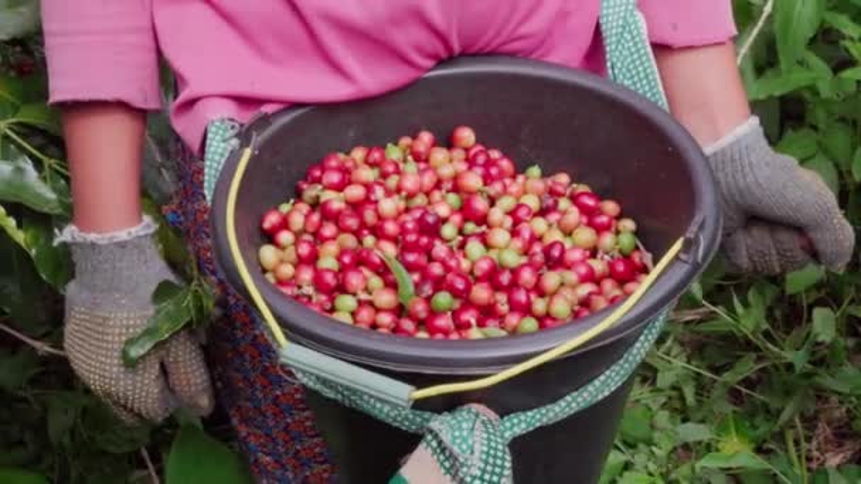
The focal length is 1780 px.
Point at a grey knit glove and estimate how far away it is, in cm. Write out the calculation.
Pixel: (123, 319)
Endpoints: (74, 227), (163, 418)
Apparent size = √((163 - 74)² + (418 - 227)²) = 211 px
Physical size ≈ 14.2 cm
Distance from the camera = focal length · physical size / apparent size = 1780 · 14.2 / 211 = 119.8 cm
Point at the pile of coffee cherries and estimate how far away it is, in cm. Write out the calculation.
Pixel: (449, 242)
Endpoints: (262, 228), (647, 259)
Apparent size = √((647 - 262)² + (259 - 228)²) = 386 px
Physical size ≈ 26.1 cm
Distance from the camera = focal length · physical size / apparent size = 1780 · 26.1 / 386 = 120.4 cm
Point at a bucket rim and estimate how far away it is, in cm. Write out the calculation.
Pixel: (513, 344)
Endpoints: (241, 293), (717, 204)
Apparent size = √((717 - 241)² + (293 - 204)²) = 484 px
Physical size ≈ 28.3 cm
Distance from the camera = focal length · physical size / apparent size = 1780 · 28.3 / 484 = 104.1 cm
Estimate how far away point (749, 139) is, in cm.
121.8
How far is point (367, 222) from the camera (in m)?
1.21
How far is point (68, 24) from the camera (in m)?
1.14
